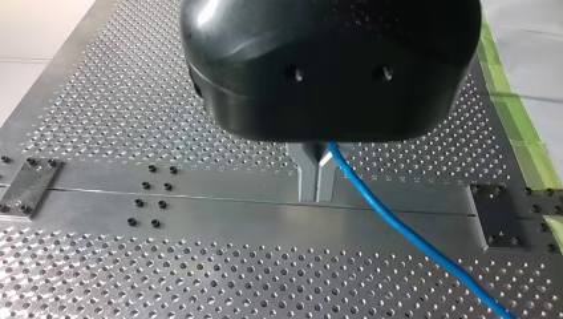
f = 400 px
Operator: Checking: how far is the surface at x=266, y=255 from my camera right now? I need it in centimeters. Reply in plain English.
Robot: From the lens, the surface at x=266, y=255 is about 49.3 centimeters away.
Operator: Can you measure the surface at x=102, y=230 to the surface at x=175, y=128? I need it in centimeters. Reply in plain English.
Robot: Measured in 3D, the distance from the surface at x=102, y=230 to the surface at x=175, y=128 is 19.6 centimeters.
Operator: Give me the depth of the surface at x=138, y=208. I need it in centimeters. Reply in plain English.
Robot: As far as I can tell, the surface at x=138, y=208 is 53.2 centimeters from the camera.
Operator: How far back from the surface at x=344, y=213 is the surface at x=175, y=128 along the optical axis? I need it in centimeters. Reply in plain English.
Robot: Along the depth axis, the surface at x=175, y=128 lies beyond the surface at x=344, y=213 by 9.8 centimeters.
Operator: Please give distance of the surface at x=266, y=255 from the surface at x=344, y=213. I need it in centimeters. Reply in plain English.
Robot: The surface at x=344, y=213 lies at a distance from the surface at x=266, y=255 of about 12.0 centimeters.
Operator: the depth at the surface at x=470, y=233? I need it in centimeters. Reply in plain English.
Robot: The camera is separated from the surface at x=470, y=233 by 51.8 centimeters.
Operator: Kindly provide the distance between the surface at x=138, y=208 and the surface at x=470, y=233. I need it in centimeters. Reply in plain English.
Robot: Measured point to point, the surface at x=138, y=208 and the surface at x=470, y=233 are 43.1 centimeters apart.
